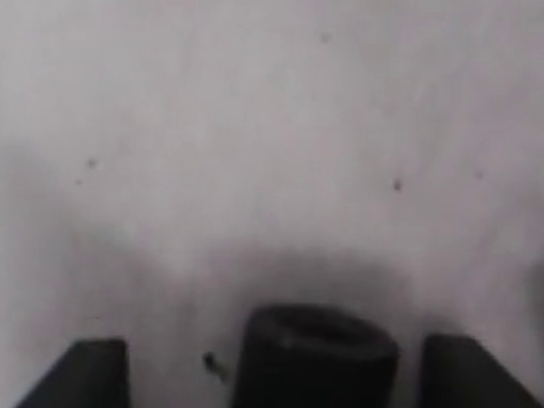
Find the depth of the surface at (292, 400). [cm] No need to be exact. Around 10 centimetres.
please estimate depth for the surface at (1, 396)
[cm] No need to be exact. Approximately 12 centimetres.
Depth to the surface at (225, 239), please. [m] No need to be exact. Maybe 0.12 metres.
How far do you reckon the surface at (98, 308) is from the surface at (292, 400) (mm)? That's roughly 30 millimetres.
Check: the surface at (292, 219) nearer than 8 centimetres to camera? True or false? False
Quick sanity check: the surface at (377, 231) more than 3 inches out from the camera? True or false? True
